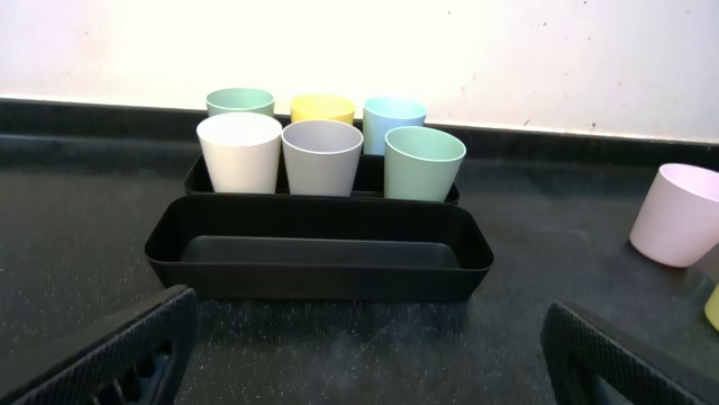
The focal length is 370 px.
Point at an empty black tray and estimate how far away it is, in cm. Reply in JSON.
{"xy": [320, 276], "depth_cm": 27.3}
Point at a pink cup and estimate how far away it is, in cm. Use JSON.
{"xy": [680, 214], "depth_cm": 34.7}
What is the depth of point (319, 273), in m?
0.272
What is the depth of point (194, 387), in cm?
22.7
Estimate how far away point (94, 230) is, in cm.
34.4
